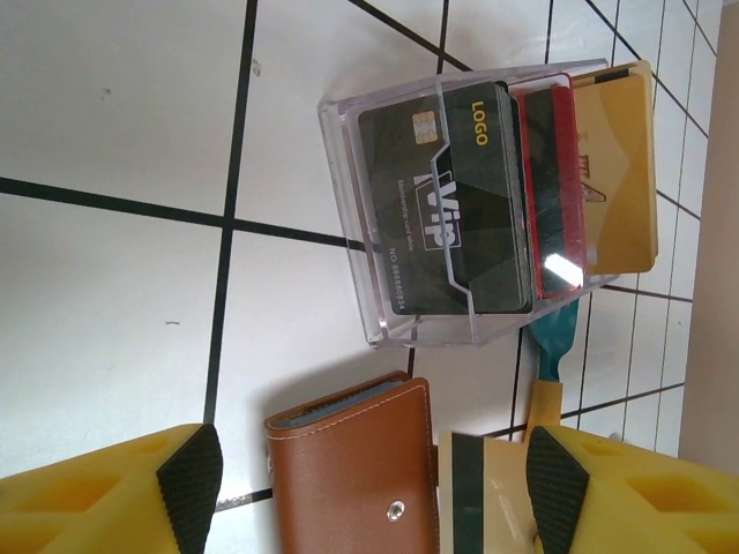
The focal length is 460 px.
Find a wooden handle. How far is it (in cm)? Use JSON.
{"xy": [545, 409], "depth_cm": 29.0}
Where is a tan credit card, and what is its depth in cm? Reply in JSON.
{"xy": [612, 97], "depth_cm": 19.3}
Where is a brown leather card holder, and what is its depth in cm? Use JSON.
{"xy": [350, 450], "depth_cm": 17.6}
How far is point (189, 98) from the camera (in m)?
0.146
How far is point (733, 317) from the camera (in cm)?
55.0
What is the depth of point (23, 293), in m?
0.121
